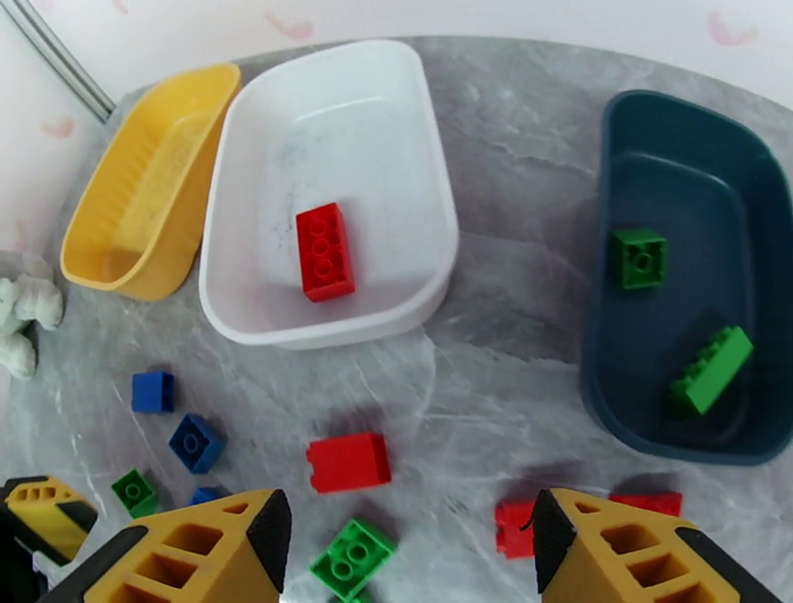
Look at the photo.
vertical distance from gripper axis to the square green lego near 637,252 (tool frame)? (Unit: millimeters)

6 mm up

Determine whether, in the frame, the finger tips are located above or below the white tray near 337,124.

Below

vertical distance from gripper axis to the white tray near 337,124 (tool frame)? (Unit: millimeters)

68 mm up

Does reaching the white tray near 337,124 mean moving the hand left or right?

Left

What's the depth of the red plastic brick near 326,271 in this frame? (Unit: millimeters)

281 mm

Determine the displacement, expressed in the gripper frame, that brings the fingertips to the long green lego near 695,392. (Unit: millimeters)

166 mm to the right, 50 mm down and 91 mm forward

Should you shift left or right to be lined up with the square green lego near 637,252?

Right

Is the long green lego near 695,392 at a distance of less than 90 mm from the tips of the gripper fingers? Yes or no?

No

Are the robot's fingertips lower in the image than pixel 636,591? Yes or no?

No

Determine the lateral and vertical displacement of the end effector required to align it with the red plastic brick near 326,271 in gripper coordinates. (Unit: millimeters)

56 mm to the left and 25 mm down

